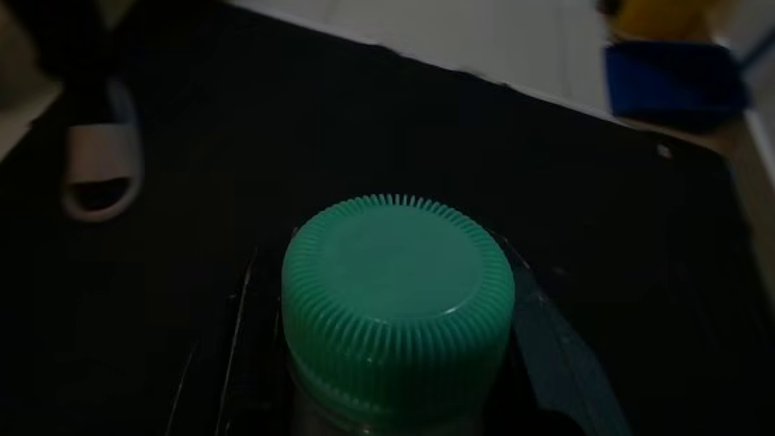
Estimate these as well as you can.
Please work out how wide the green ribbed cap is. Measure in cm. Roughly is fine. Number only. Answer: 3
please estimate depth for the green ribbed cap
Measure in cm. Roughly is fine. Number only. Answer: 6
